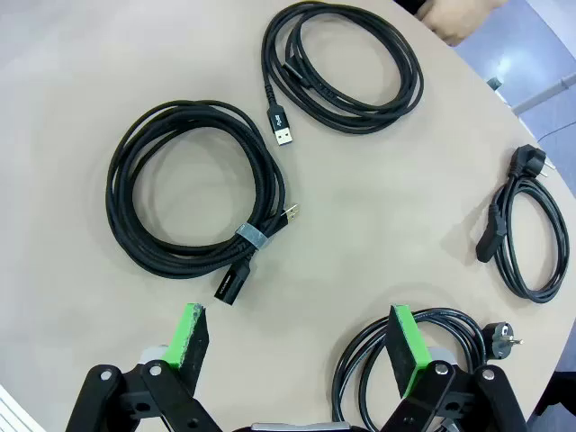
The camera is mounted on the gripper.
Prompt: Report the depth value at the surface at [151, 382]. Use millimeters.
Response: 84 millimeters

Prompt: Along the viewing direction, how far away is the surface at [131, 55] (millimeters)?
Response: 253 millimeters

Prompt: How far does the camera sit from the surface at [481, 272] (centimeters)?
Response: 29.1 centimeters

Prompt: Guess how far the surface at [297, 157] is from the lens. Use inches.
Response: 10.6 inches

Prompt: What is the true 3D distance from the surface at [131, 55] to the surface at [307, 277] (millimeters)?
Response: 260 millimeters

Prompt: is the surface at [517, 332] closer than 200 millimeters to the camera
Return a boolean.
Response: false

